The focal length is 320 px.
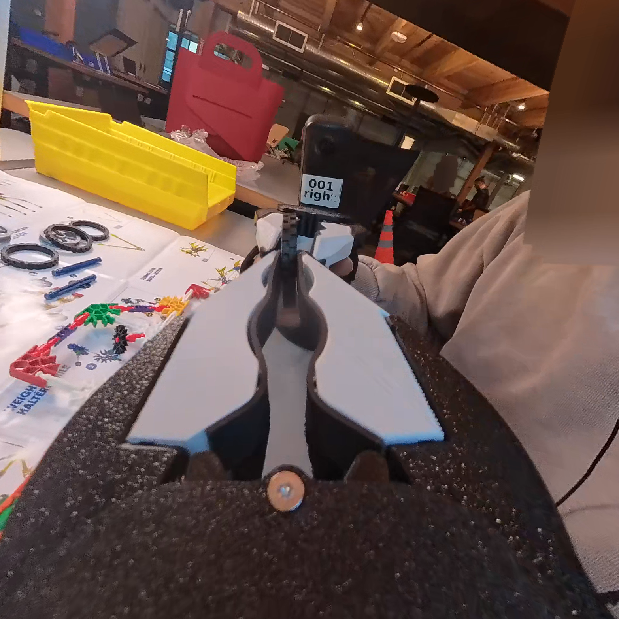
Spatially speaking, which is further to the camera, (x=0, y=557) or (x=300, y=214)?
(x=300, y=214)

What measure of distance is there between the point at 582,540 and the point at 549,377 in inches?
3.43

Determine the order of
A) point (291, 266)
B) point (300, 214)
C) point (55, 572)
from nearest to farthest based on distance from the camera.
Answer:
point (55, 572) → point (291, 266) → point (300, 214)

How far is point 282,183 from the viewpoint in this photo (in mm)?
1070

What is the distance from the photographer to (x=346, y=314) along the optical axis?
0.323 ft

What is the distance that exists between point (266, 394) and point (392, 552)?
41mm

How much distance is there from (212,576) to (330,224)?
23.4cm

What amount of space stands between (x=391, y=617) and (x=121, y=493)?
45 mm

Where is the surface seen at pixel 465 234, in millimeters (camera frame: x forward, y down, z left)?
(399, -96, -192)

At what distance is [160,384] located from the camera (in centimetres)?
7.5

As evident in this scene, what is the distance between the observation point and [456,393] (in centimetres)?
7.7

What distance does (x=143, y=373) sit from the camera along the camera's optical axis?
0.253ft

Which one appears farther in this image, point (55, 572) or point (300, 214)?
point (300, 214)

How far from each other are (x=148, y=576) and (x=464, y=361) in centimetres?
29.0

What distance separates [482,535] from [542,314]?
24.7 cm

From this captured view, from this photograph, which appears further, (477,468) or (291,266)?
(291,266)

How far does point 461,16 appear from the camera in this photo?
3232mm

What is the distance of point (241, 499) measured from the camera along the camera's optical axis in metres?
0.053

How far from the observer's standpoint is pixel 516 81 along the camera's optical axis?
16.091ft

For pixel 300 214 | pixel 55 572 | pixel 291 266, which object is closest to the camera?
pixel 55 572

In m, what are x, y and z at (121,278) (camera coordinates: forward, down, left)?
(0.335, -0.036, 0.206)

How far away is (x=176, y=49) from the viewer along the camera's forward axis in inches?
157.31

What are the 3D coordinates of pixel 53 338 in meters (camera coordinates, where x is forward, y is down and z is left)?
(0.216, 0.019, 0.180)
